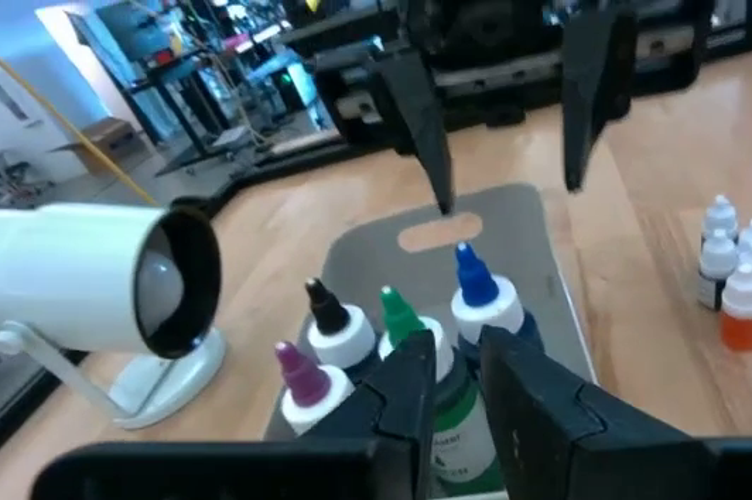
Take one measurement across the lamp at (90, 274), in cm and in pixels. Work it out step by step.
Real size ≈ 14.1 cm
Opposite edges: (90, 205), (90, 401)
Apparent size = 401 - 205 = 196 px
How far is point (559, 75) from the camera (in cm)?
22.0
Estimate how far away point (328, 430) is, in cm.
6.1
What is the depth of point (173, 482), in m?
0.036
